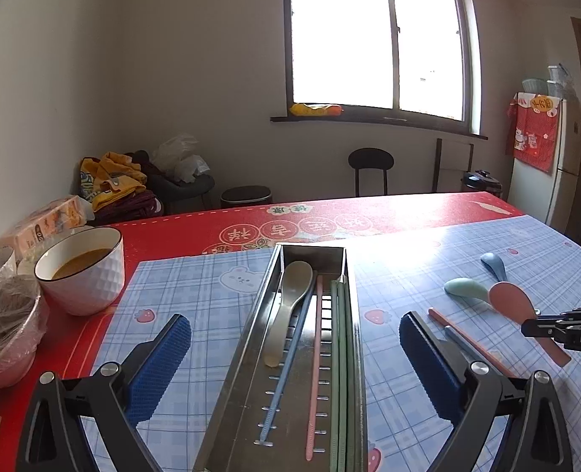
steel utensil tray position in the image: 227,398
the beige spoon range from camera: 0.291m
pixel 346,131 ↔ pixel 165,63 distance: 0.988m
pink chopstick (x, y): 316,364
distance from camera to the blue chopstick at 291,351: 0.222m
